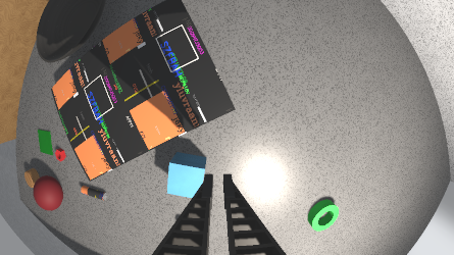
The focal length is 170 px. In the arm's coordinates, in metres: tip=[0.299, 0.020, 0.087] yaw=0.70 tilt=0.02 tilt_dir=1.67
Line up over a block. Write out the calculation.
Block: at (186, 174)
Going straight down, the gripper lands at: (217, 148)
Error right in the image ≈ -0.034 m
Error up in the image ≈ -0.019 m
Image right, in the arm's axes = (cos(yaw), sin(yaw)) = (cos(0.70), sin(0.70)) = (0.765, 0.644)
Image up, in the arm's axes = (-sin(yaw), cos(yaw)) = (-0.644, 0.765)
Move = error right × image right + error up × image up = -0.034 × (0.765, 0.644) + (-0.019) × (-0.644, 0.765) = (-0.014, -0.036) m
Target = tip + move = (0.299, 0.020) + (-0.014, -0.036) = (0.285, -0.016) m
Length of the move = √((-0.014)² + (-0.036)²) = 0.039 m
Lined up before moving (within 0.02 m)? 0.039 ≥ 0.02, so no
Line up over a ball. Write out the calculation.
Ball: at (48, 193)
Going straight down, the gripper lands at: (217, 148)
Error right in the image ≈ -0.291 m
Error up in the image ≈ -0.072 m
Image right, in the arm's axes = (cos(yaw), sin(yaw)) = (cos(0.70), sin(0.70)) = (0.765, 0.644)
Image up, in the arm's axes = (-sin(yaw), cos(yaw)) = (-0.644, 0.765)
Move = error right × image right + error up × image up = -0.291 × (0.765, 0.644) + (-0.072) × (-0.644, 0.765) = (-0.176, -0.242) m
Target = tip + move = (0.299, 0.020) + (-0.176, -0.242) = (0.123, -0.222) m
Length of the move = √((-0.176)² + (-0.242)²) = 0.299 m
Lined up before moving (within 0.02 m)? 0.299 ≥ 0.02, so no
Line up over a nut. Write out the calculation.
Nut: at (61, 155)
Going straight down, the gripper lands at: (217, 148)
Error right in the image ≈ -0.266 m
Error up in the image ≈ -0.014 m
Image right, in the arm's axes = (cos(yaw), sin(yaw)) = (cos(0.70), sin(0.70)) = (0.765, 0.644)
Image up, in the arm's axes = (-sin(yaw), cos(yaw)) = (-0.644, 0.765)
Move = error right × image right + error up × image up = -0.266 × (0.765, 0.644) + (-0.014) × (-0.644, 0.765) = (-0.194, -0.182) m
Target = tip + move = (0.299, 0.020) + (-0.194, -0.182) = (0.105, -0.162) m
Length of the move = √((-0.194)² + (-0.182)²) = 0.266 m
Lined up before moving (within 0.02 m)? 0.266 ≥ 0.02, so no
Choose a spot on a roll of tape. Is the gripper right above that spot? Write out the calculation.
Roll of tape: at (326, 218)
Going straight down, the gripper lands at: (217, 148)
Error right in the image ≈ 0.194 m
Error up in the image ≈ -0.133 m
Image right, in the arm's axes = (cos(yaw), sin(yaw)) = (cos(0.70), sin(0.70)) = (0.765, 0.644)
Image up, in the arm's axes = (-sin(yaw), cos(yaw)) = (-0.644, 0.765)
Move = error right × image right + error up × image up = 0.194 × (0.765, 0.644) + (-0.133) × (-0.644, 0.765) = (0.234, 0.023) m
Target = tip + move = (0.299, 0.020) + (0.234, 0.023) = (0.533, 0.043) m
Length of the move = √(0.234² + 0.023²) = 0.235 m
Lined up (within 0.02 m)? 0.235 ≥ 0.02, so no
